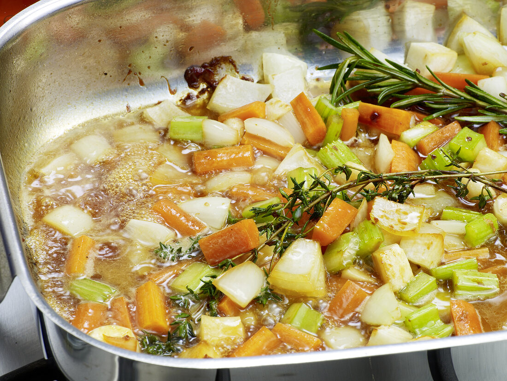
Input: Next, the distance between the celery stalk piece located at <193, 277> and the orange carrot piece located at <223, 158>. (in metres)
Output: 0.078
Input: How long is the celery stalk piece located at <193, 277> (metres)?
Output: 0.022
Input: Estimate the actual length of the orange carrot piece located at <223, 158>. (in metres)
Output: 0.030
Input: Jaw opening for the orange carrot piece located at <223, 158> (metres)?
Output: 0.011
